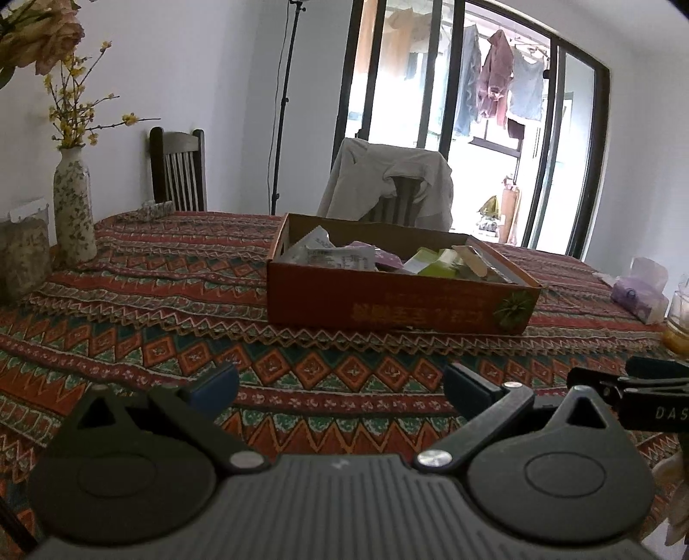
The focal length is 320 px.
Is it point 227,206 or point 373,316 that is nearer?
point 373,316

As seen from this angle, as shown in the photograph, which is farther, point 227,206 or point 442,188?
point 227,206

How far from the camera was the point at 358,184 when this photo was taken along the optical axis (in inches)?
50.54

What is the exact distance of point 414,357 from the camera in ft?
1.035

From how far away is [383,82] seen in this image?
188.0 centimetres

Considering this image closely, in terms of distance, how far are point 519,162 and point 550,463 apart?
4515mm

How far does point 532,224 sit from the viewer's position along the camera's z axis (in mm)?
2314

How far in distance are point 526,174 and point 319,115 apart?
10.033ft

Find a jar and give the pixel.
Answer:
(22, 254)

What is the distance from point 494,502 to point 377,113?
2.276 meters

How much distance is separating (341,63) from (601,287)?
1.924m

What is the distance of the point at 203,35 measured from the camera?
2.870 ft

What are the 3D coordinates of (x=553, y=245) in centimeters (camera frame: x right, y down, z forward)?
(192.8, -37.7, 247.7)

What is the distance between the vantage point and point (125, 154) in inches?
25.54

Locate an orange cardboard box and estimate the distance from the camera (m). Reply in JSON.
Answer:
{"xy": [388, 308], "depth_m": 0.338}

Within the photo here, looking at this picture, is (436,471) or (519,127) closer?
(436,471)

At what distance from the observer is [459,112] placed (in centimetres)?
227.9

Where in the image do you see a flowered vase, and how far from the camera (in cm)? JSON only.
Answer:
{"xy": [73, 207], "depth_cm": 36.2}

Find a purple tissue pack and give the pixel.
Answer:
(637,293)

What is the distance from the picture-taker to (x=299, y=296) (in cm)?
32.4

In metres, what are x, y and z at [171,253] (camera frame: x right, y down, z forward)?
(-0.287, -0.057, 0.485)
